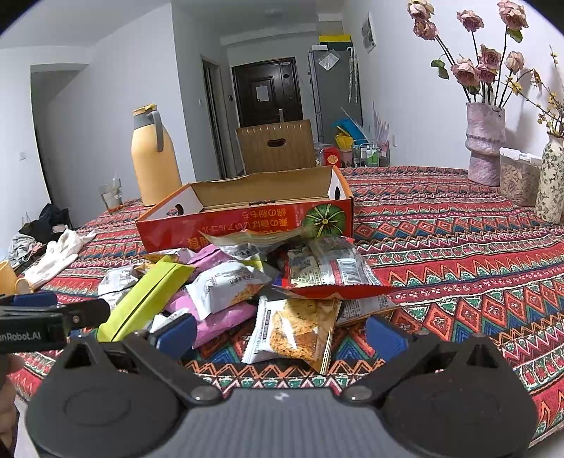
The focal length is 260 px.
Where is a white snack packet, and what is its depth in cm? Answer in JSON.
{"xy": [230, 283], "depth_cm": 23.0}
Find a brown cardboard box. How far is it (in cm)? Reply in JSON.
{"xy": [279, 147], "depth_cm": 126.8}
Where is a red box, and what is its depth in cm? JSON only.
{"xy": [275, 214], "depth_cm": 33.8}
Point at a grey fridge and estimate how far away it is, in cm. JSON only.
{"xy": [330, 85], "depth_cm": 258.9}
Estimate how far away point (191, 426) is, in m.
0.043
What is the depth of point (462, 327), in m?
0.196
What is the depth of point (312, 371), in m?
0.190
